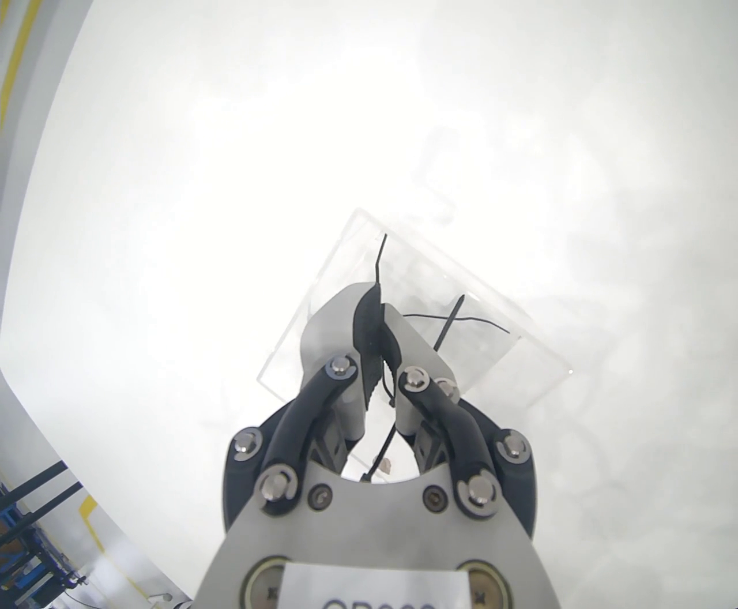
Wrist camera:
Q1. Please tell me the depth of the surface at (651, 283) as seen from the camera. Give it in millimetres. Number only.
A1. 109

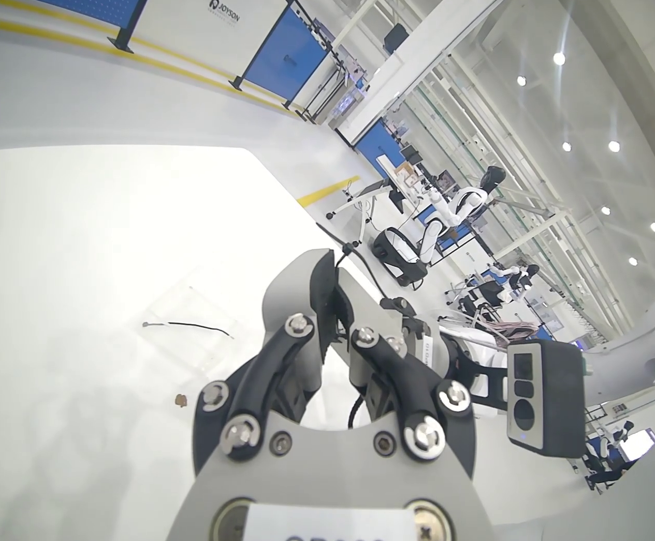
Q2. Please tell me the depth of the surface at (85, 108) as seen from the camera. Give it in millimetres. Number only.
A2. 1184

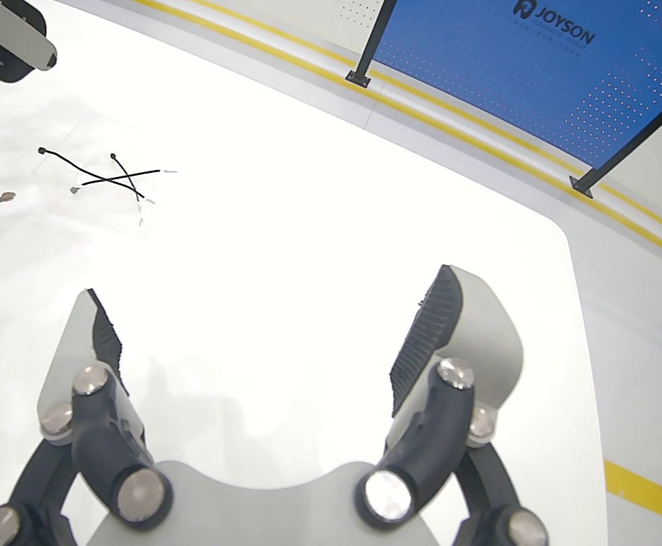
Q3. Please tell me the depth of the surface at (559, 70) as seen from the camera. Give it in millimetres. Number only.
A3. 1567

